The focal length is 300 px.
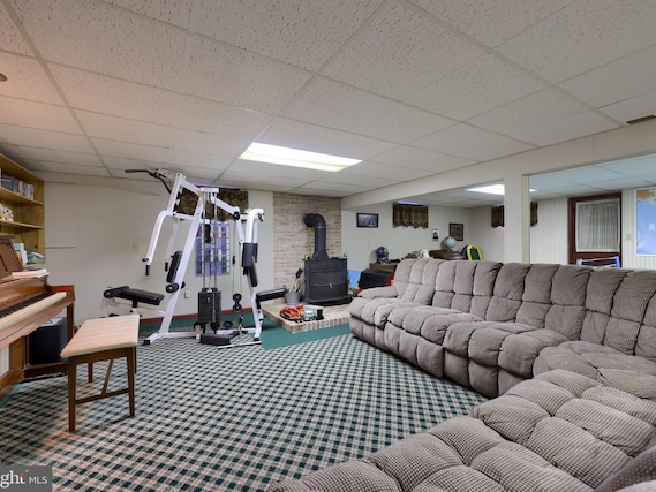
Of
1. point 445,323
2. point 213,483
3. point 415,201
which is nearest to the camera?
point 213,483

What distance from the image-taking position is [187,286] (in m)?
5.00

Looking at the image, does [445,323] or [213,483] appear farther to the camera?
[445,323]

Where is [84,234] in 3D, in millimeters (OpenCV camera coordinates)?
(-3420, -163, 4432)

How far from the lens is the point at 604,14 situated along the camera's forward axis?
1.24m

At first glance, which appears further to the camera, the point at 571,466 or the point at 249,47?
the point at 249,47

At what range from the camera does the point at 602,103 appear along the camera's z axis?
2036 mm

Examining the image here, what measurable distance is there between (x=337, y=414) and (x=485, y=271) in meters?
1.99

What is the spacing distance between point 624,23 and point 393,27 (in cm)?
102

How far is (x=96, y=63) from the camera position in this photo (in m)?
1.65

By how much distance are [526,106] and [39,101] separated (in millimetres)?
3343

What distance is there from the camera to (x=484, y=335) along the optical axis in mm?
2237

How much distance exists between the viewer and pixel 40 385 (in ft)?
8.94

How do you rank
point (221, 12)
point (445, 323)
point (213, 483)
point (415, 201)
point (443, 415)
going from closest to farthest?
point (221, 12)
point (213, 483)
point (443, 415)
point (445, 323)
point (415, 201)

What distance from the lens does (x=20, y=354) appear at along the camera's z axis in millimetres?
2832

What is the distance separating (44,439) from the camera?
1952 mm

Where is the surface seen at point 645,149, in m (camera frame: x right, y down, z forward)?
(2.63, -0.80, 2.37)

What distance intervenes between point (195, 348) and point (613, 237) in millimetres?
7425

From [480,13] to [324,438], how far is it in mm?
2354

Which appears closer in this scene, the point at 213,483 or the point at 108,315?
the point at 213,483

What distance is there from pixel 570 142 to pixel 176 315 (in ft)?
18.4

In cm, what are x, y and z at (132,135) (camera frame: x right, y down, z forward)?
(-170, -97, 272)

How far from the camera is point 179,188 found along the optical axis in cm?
375
